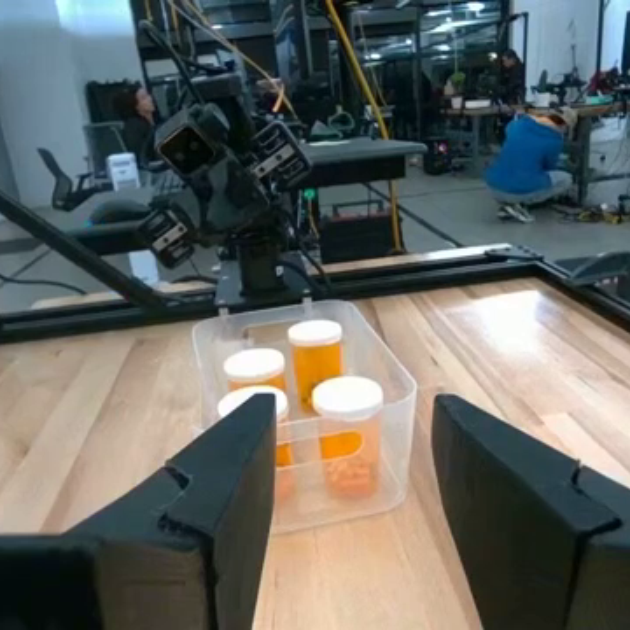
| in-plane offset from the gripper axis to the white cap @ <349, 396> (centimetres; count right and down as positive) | [1.4, 11.5] |
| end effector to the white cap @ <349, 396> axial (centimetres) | 21.7 |
